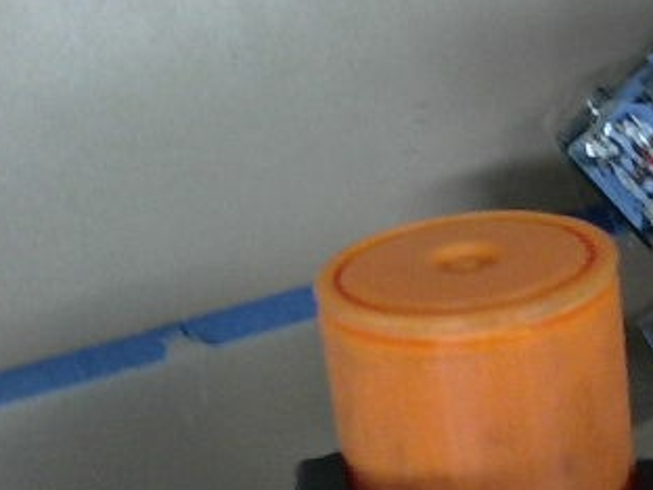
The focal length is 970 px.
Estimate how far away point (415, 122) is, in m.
0.254
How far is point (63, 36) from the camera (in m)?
0.250
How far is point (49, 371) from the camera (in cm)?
26.8
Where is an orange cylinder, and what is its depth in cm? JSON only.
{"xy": [476, 350], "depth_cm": 12.6}
